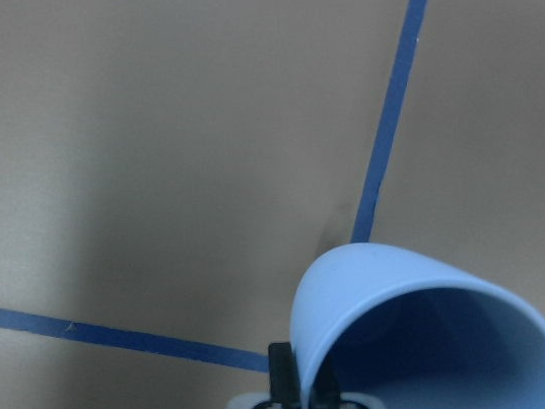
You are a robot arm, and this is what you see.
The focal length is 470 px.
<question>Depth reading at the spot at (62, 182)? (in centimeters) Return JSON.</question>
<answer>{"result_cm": 22.0}</answer>
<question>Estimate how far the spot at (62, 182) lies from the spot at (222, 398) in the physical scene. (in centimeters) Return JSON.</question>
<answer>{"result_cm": 13.3}</answer>
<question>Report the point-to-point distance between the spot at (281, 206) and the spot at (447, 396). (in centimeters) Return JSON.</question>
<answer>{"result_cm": 10.8}</answer>
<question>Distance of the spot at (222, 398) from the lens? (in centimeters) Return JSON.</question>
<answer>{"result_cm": 23.7}</answer>
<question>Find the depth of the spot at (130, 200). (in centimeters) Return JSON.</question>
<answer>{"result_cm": 22.4}</answer>
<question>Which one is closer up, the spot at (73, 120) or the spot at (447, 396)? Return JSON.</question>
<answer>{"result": "spot at (447, 396)"}</answer>
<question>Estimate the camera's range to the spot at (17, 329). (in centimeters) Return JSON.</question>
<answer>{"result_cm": 22.4}</answer>
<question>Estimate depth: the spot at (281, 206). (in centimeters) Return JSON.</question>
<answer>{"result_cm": 23.2}</answer>
